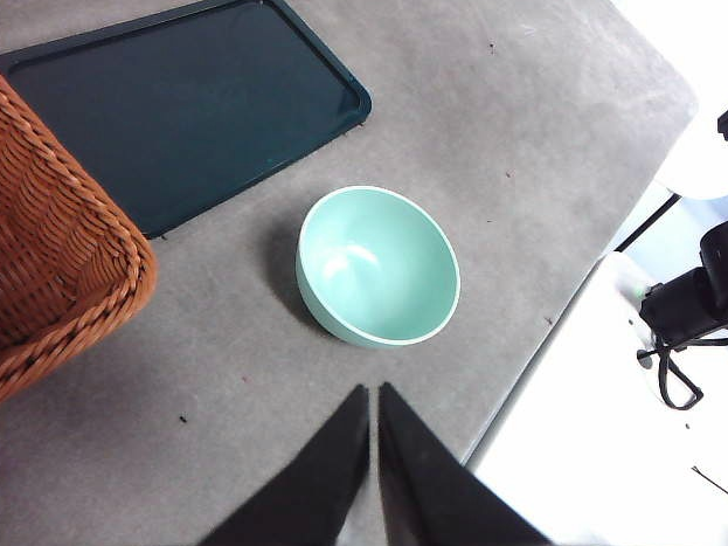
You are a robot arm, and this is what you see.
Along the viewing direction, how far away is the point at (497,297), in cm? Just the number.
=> 46.6
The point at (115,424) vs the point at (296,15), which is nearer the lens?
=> point at (115,424)
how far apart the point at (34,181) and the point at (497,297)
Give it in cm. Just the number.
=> 35.1
